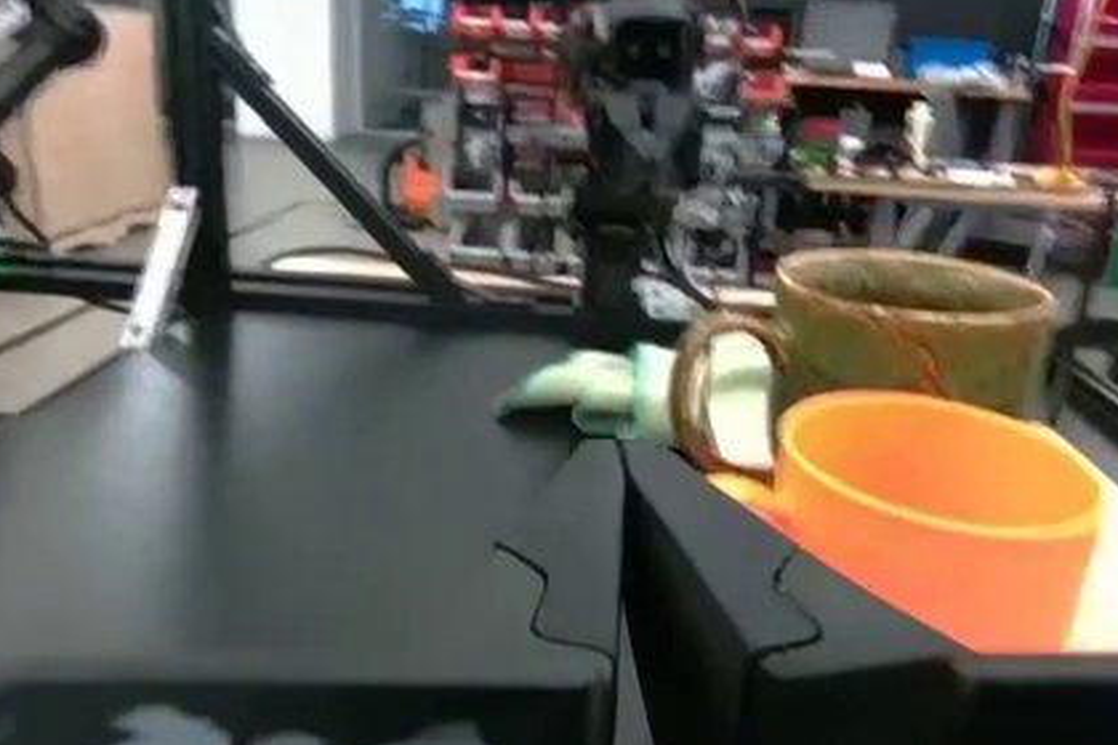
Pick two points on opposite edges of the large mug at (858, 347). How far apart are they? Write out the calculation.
Real span ≈ 14.8 cm
Edges: (670, 395), (1052, 298)
Span in the image = √((1052 − 670)² + (395 − 298)²) = 394 px
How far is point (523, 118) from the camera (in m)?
2.228
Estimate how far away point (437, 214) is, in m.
2.306
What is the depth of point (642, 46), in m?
0.539
